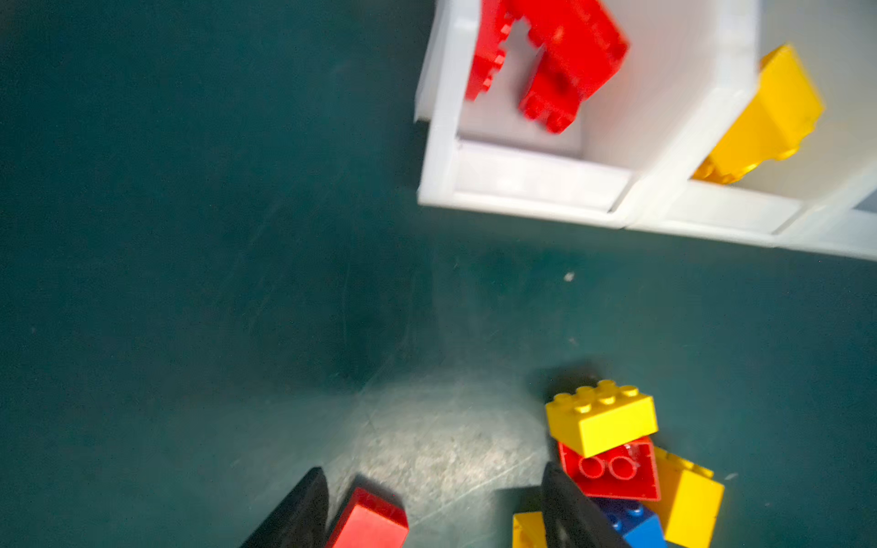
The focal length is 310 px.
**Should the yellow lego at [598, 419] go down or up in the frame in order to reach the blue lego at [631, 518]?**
down

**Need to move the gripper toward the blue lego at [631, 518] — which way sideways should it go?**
right

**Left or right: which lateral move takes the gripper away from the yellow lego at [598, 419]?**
left

